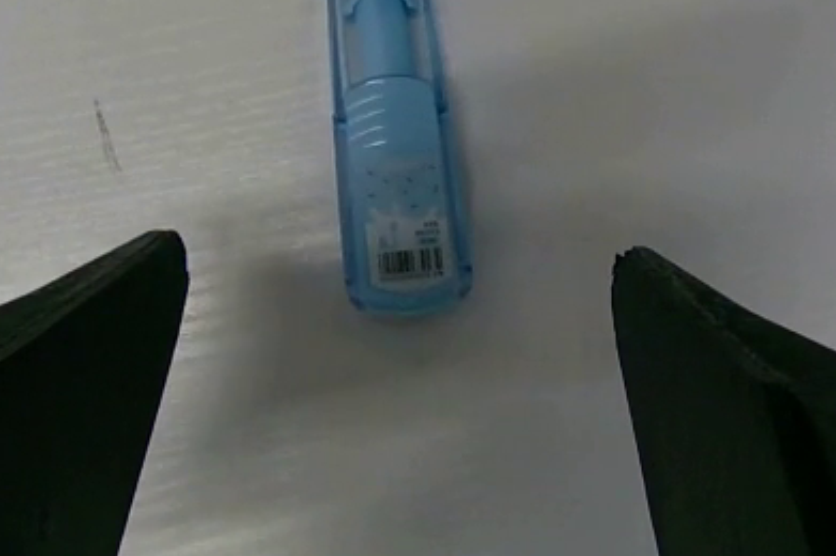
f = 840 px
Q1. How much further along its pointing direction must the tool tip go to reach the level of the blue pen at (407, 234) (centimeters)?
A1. 1.7 cm

